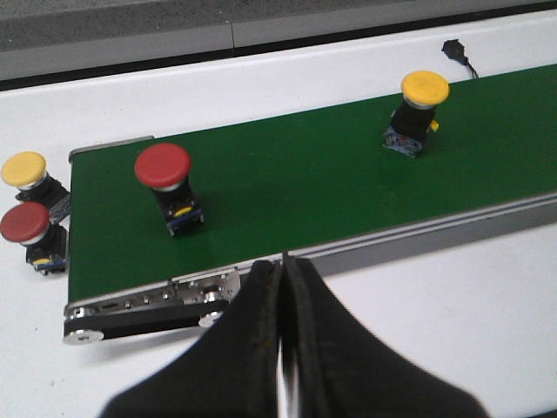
Prompt: Of the two ends of the x-interval covering the red button seen at (x=163, y=165) and the yellow button seen at (x=23, y=169), which, right or left, is set by the red button seen at (x=163, y=165)?
[A] right
[B] left
Response: [A]

Prompt: As a shutter curtain closes across the frame starting from the left, which is hidden last, the yellow button seen at (x=23, y=169) or the red button seen at (x=163, y=165)?
[A] the red button
[B] the yellow button
Response: [A]

